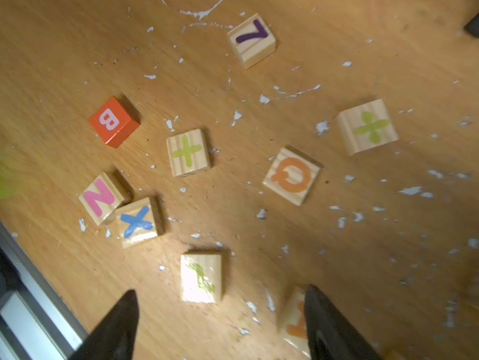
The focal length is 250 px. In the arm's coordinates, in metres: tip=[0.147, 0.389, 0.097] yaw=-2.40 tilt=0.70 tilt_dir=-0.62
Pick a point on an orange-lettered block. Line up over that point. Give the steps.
Orange-lettered block: at (113, 123)
Where the gripper would land: (233, 264)
Error right in the picture: about -0.096 m
Error up in the picture: about 0.102 m
Picture right, in the arm's axes = (cos(yaw), sin(yaw)) = (cos(-2.40), sin(-2.40)) = (-0.737, -0.675)
Picture up, in the arm's axes = (-sin(yaw), cos(yaw)) = (0.675, -0.737)
Move = error right * picture right + error up * picture up = -0.096 * (-0.737, -0.675) + 0.102 * (0.675, -0.737) = (0.140, -0.010) m
Target = tip + move = (0.147, 0.389) + (0.140, -0.010) = (0.287, 0.379) m
Length of the move = sqrt(0.140^2 + (-0.010)^2) = 0.140 m
Lined up to begin with (within 0.02 m)? 0.140 >= 0.02, so no
